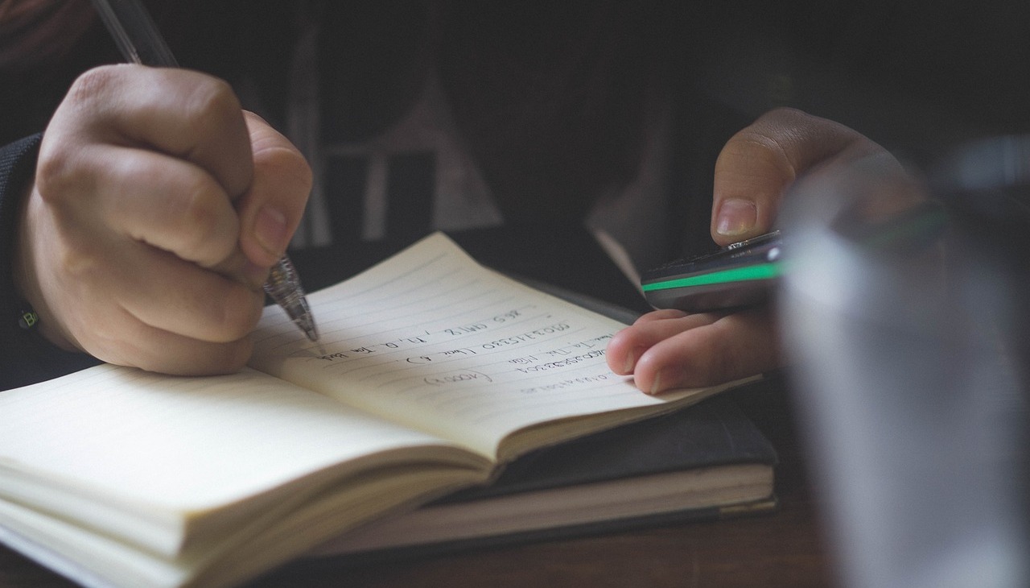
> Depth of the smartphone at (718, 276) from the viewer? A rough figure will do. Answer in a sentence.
In camera coordinates, the smartphone at (718, 276) has a depth of 43 cm.
